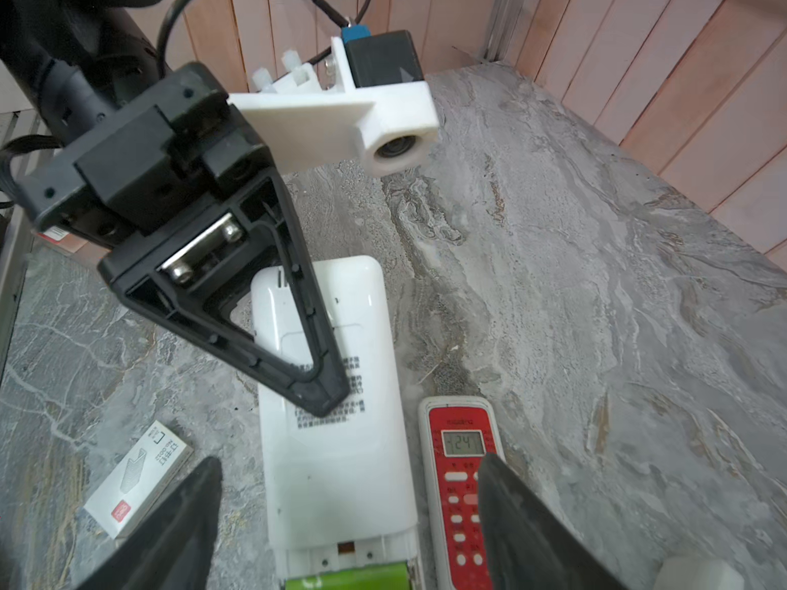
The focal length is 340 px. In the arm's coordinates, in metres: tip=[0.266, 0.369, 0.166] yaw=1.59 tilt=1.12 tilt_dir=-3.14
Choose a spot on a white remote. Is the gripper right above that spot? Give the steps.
White remote: at (334, 455)
Spot straight below the gripper: (343, 491)
Error right in the picture ≈ -0.003 m
Error up in the picture ≈ 0.010 m
Picture right, in the arm's axes = (cos(yaw), sin(yaw)) = (cos(1.59), sin(1.59)) = (-0.019, 1.000)
Picture up, in the arm's axes = (-sin(yaw), cos(yaw)) = (-1.000, -0.019)
Move = error right × picture right + error up × picture up = -0.003 × (-0.019, 1.000) + 0.010 × (-1.000, -0.019) = (-0.010, -0.003) m
New position = tip + move = (0.266, 0.369) + (-0.010, -0.003) = (0.256, 0.366) m
Distance to move = √((-0.010)² + (-0.003)²) = 0.010 m
Lined up (within 0.02 m)? 0.010 < 0.02, so yes
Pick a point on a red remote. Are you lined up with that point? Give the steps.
Red remote: at (462, 471)
Spot straight below the gripper: (343, 491)
Error right in the picture ≈ 0.077 m
Error up in the picture ≈ 0.023 m
Picture right, in the arm's axes = (cos(yaw), sin(yaw)) = (cos(1.59), sin(1.59)) = (-0.019, 1.000)
Picture up, in the arm's axes = (-sin(yaw), cos(yaw)) = (-1.000, -0.019)
Move = error right × picture right + error up × picture up = 0.077 × (-0.019, 1.000) + 0.023 × (-1.000, -0.019) = (-0.024, 0.077) m
New position = tip + move = (0.266, 0.369) + (-0.024, 0.077) = (0.242, 0.446) m
Distance to move = √((-0.024)² + 0.077²) = 0.081 m
Lined up (within 0.02 m)? 0.081 ≥ 0.02, so no
